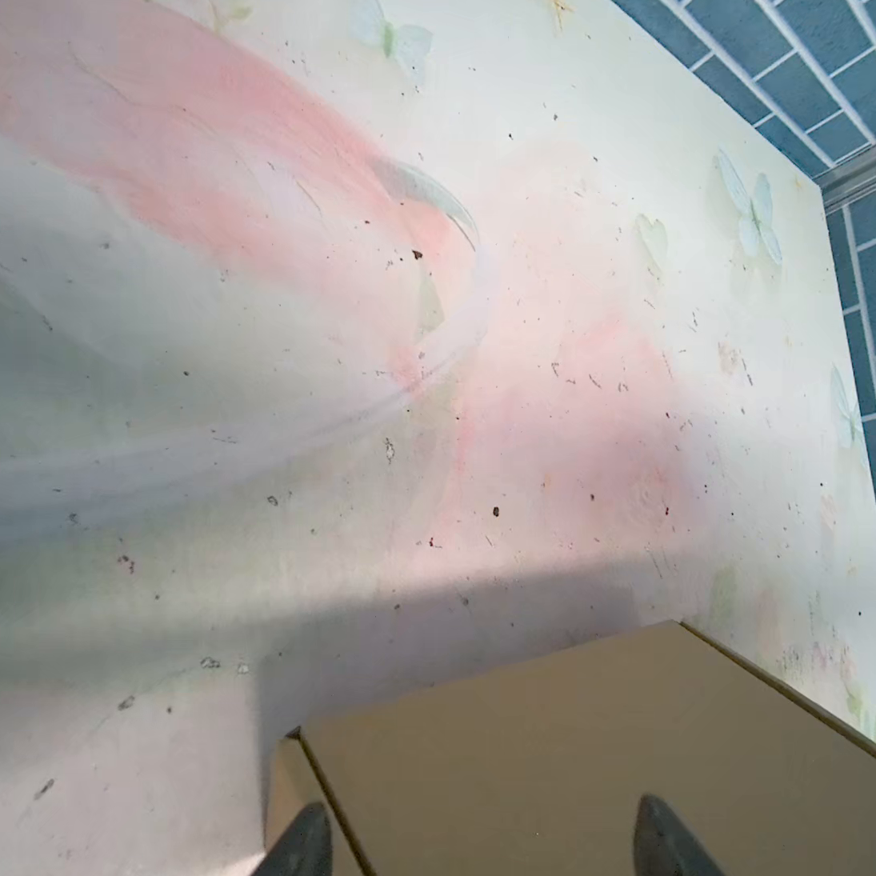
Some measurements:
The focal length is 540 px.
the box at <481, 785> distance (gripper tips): 6 centimeters
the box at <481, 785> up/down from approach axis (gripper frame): down by 4 centimeters
